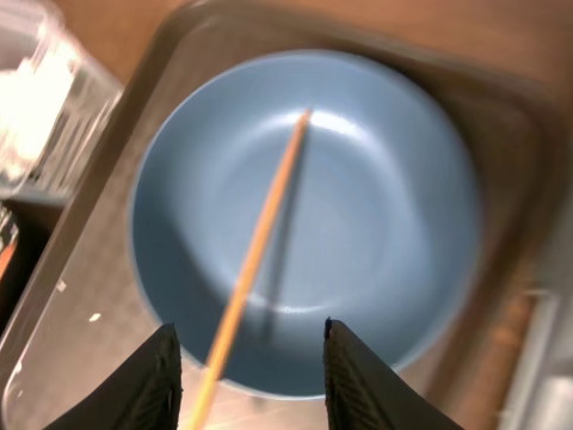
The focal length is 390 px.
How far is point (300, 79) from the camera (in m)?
0.249
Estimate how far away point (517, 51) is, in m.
0.250
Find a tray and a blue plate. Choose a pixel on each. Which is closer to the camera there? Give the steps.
Tray: at (84, 323), depth ≈ 30.5 cm
Blue plate: at (368, 264), depth ≈ 25.0 cm
Depths: 25.0 < 30.5
Closer: blue plate
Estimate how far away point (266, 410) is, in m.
0.256
